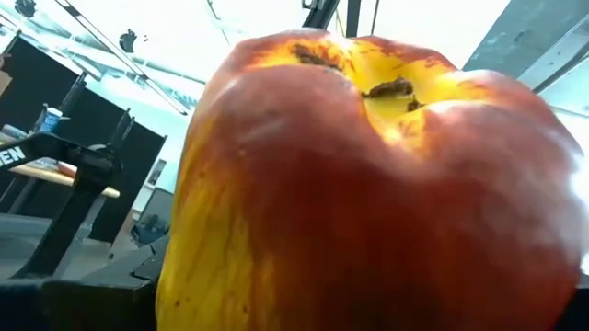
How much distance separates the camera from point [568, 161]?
0.2 feet
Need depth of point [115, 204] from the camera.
11.3 feet
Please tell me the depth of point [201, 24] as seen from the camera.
11.1 feet
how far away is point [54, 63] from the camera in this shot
8.1 feet
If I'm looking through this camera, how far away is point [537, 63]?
6.4 feet
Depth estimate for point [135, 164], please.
11.4 feet
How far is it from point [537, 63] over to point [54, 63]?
12.0 feet
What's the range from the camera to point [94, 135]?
9.9 feet
